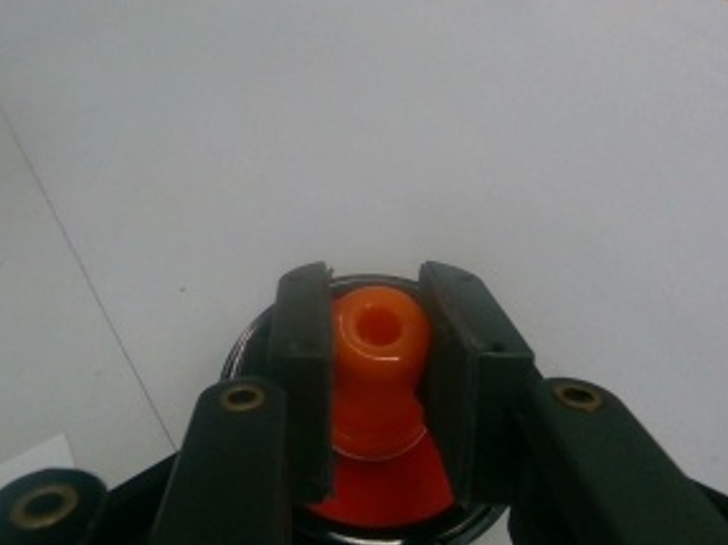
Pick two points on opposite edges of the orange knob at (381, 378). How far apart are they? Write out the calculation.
Physical span ≈ 3.0 cm
Edges: (381, 287), (381, 460)
Span in the image = 460 - 287 = 173 px
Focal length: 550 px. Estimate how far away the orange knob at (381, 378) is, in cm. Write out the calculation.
Depth = focal length * physical span / span in the image = 550 * 3.0 / 173 = 9.5 cm
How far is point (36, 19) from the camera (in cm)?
25.5
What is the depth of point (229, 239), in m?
0.17
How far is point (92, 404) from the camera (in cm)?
13.5
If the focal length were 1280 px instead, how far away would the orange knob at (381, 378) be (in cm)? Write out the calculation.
Depth = focal length * physical span / span in the image = 1280 * 3.0 / 173 = 22.2 cm
